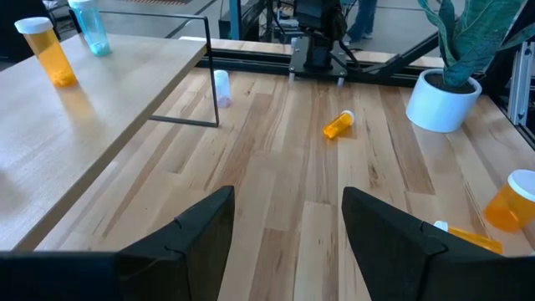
Q1. Edge to edge, how wide is the bottle at (34, 28)? Use mm. A rough figure will do.
A1. 24 mm

